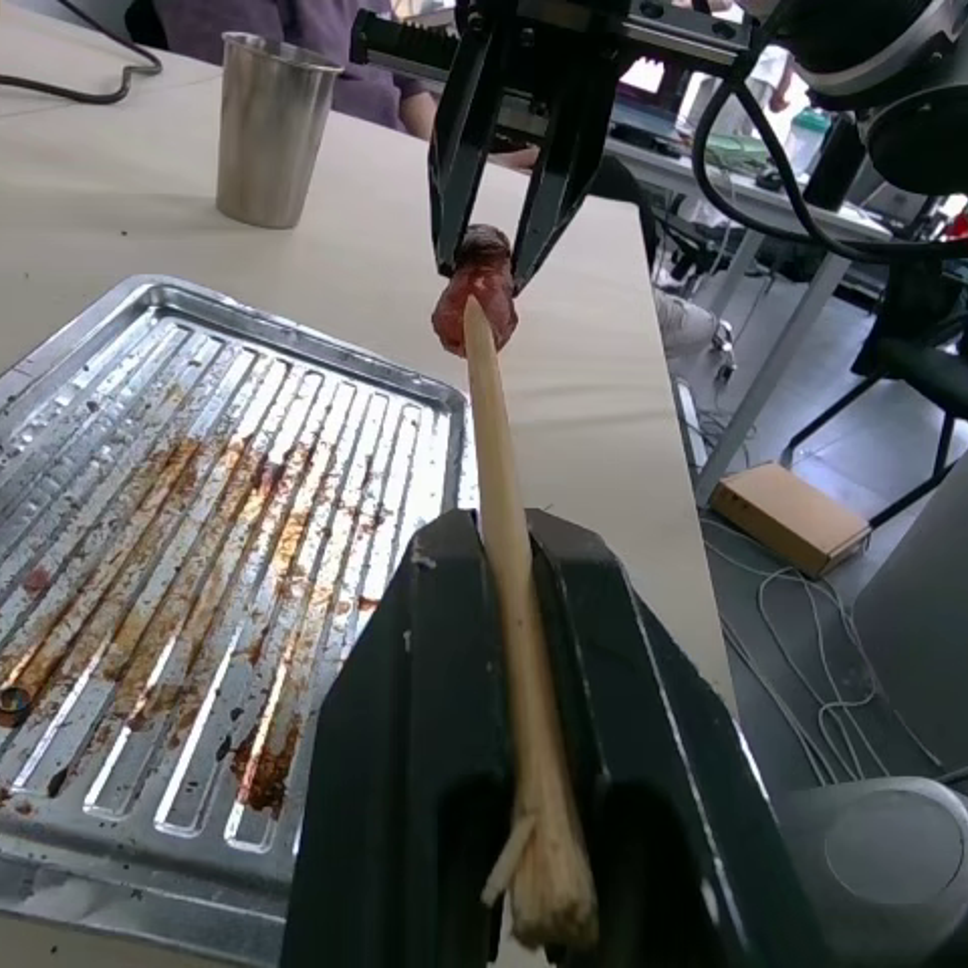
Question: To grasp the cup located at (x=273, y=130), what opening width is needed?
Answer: That'd be about 5.4 centimetres.

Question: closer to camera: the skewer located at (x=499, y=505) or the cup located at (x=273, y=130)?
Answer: The nearer one is the skewer.

